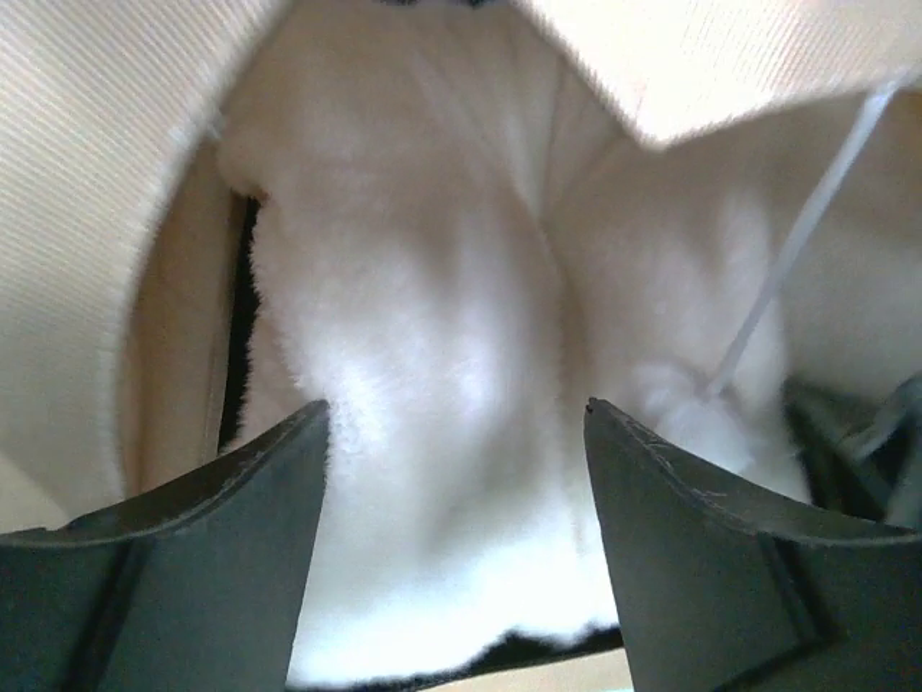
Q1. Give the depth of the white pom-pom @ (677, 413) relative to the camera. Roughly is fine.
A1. Maybe 19 centimetres.

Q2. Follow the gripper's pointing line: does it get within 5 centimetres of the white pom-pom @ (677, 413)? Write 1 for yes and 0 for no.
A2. 0

